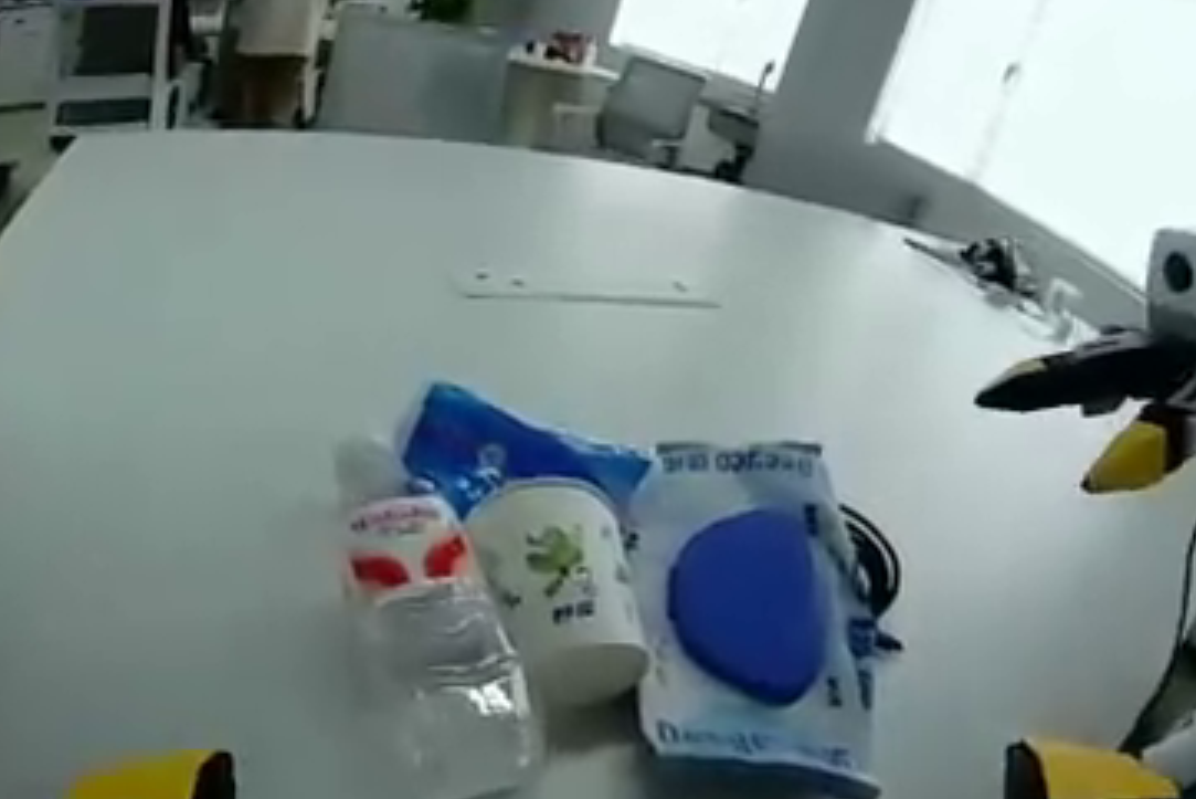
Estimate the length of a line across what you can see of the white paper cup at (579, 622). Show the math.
Physical size: about 9.7 cm
Endpoints: (526, 482), (609, 699)
Apparent size = sqrt((609 - 526)^2 + (699 - 482)^2) = 232 px
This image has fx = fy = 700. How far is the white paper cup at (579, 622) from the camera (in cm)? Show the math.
Depth = focal length * physical size / apparent size = 700 * 9.7 / 232 = 29.3 cm
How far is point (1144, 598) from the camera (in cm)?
50.1
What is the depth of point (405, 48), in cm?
146.7
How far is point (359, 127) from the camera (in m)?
1.478
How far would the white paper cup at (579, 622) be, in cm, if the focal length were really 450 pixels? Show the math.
Depth = focal length * physical size / apparent size = 450 * 9.7 / 232 = 18.8 cm
